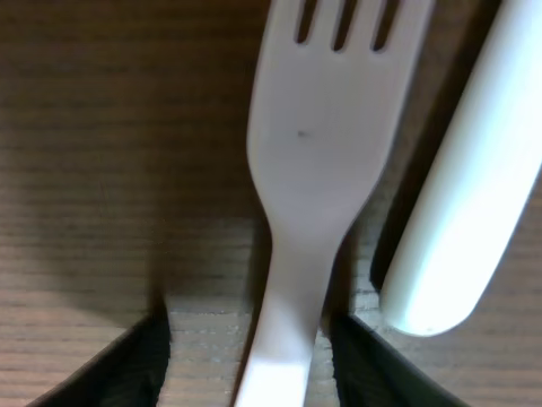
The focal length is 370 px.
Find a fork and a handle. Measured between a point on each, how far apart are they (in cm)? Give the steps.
Fork: pixel (329, 94), depth ≈ 6.5 cm
Handle: pixel (503, 129), depth ≈ 6.4 cm
Offset in the image plane ≈ 3.2 cm
Depth offset = 6.5 - 6.4 = 0.1 cm
Distance = sqrt(offset in the image plane^2 + depth offset^2) = sqrt(3.2^2 + 0.1^2) = 3.2 cm
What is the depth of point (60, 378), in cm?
10.5
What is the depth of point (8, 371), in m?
0.104
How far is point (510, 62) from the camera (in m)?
0.062
